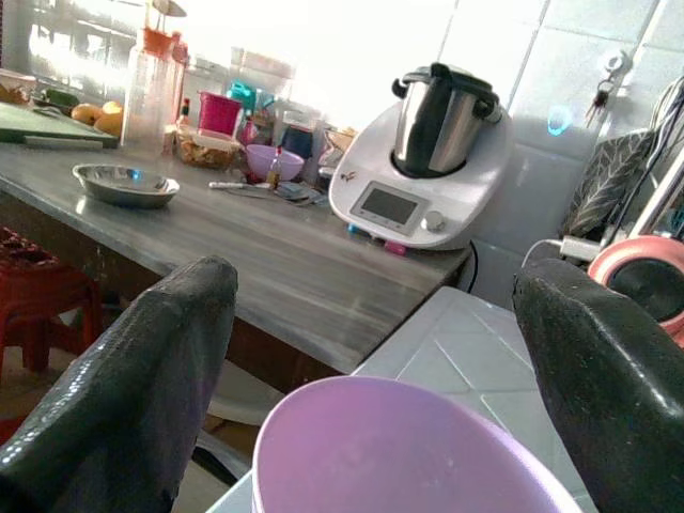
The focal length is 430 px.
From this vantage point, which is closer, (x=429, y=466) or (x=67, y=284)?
(x=429, y=466)

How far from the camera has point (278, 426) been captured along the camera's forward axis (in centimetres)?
18.5

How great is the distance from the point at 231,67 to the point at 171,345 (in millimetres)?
1337

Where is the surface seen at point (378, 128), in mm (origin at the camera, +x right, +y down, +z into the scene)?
(79, -255, 890)

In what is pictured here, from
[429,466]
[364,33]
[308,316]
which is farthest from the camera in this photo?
[364,33]

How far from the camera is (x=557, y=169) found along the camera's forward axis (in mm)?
920

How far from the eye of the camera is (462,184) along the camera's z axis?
790mm

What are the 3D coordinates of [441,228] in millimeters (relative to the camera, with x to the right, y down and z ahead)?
(177, -43, 754)

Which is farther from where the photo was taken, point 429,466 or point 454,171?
point 454,171

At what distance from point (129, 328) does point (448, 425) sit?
0.696ft

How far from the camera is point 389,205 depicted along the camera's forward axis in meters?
0.798

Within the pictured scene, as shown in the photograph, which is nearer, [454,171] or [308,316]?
[308,316]

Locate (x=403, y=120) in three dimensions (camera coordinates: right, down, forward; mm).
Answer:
(121, -256, 832)

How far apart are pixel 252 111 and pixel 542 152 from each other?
29.24 inches

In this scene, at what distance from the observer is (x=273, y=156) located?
1087 mm

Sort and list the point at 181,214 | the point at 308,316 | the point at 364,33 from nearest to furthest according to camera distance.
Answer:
the point at 308,316 → the point at 181,214 → the point at 364,33

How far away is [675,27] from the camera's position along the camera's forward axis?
31.80 inches

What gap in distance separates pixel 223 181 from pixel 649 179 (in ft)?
2.575

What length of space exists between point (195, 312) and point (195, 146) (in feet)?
3.203

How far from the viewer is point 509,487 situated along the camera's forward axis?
215 millimetres

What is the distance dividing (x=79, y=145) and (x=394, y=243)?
640 mm

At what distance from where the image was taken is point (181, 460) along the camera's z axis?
7.3 cm

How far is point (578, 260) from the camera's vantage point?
71.9 centimetres
